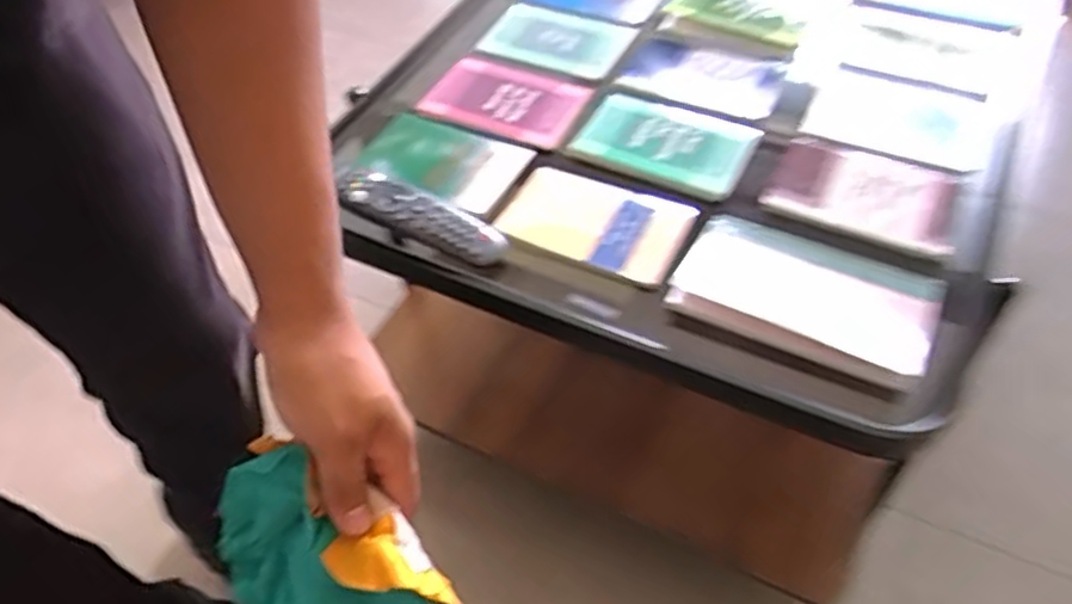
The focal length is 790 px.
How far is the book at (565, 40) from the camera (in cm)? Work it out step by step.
Opposite edges: (490, 27), (620, 57)
Real size ≈ 14.3 cm
Size in pixels = √((620 - 490)² + (57 - 27)²) = 133 px
Distance from the camera = focal length · real size / size in pixels = 790 · 14.3 / 133 = 84.9 cm
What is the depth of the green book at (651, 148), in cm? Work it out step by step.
Opposite edges: (589, 117), (744, 168)
Real size ≈ 15.0 cm
Size in pixels = √((744 - 589)² + (168 - 117)²) = 163 px
Distance from the camera = focal length · real size / size in pixels = 790 · 15.0 / 163 = 72.7 cm
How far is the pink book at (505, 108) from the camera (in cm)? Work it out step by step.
Opposite edges: (435, 82), (575, 122)
Real size ≈ 14.3 cm
Size in pixels = √((575 - 435)² + (122 - 82)²) = 146 px
Distance from the camera = focal length · real size / size in pixels = 790 · 14.3 / 146 = 77.4 cm
